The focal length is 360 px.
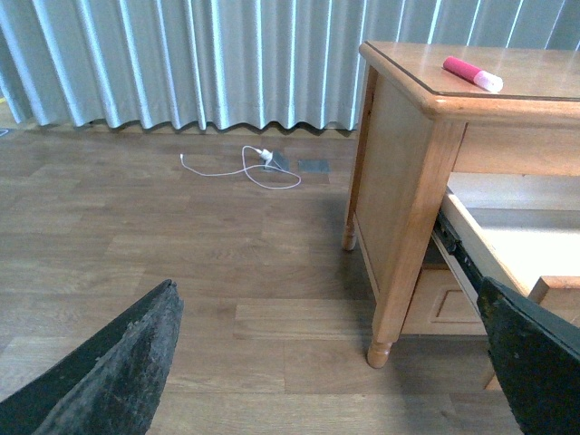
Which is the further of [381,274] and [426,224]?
[381,274]

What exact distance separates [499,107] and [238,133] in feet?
4.609

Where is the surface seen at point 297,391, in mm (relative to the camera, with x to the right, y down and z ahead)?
(14, 298, 634)

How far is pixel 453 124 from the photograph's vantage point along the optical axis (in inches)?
15.42

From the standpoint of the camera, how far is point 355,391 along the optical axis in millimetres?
639

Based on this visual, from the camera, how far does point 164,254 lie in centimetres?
94.1

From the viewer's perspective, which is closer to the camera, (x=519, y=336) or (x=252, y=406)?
(x=519, y=336)

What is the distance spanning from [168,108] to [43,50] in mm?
513

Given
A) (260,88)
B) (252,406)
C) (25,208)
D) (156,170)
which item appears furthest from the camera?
(260,88)

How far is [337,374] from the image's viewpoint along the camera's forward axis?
0.665 meters

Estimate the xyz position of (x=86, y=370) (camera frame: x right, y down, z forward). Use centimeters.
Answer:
(-3.7, 2.7, 6.5)

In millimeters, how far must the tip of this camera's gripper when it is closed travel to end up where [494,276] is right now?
320

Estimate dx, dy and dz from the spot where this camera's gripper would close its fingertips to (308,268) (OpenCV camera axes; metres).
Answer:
(0.037, 0.097, 0.814)

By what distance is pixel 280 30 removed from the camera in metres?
1.433

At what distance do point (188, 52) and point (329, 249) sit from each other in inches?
40.01

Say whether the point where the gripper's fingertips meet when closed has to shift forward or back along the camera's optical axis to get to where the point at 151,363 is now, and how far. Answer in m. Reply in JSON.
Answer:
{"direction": "back", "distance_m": 0.020}

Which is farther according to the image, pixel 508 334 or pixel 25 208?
pixel 25 208

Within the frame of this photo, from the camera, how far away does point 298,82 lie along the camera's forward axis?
156.1cm

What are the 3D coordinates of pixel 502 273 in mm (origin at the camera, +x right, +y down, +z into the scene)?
(203, 48, 342)

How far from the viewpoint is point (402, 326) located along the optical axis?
1.965ft

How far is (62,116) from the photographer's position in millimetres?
1615

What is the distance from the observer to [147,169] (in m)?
1.334

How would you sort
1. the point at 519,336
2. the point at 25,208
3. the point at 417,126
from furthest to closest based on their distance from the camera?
the point at 25,208, the point at 417,126, the point at 519,336

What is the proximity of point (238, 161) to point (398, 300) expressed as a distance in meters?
1.004

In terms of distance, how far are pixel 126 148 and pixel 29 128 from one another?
54.1cm

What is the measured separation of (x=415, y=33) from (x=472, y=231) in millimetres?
1291

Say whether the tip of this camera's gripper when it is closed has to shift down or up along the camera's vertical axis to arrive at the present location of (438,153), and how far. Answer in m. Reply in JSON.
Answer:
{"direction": "up", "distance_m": 0.098}
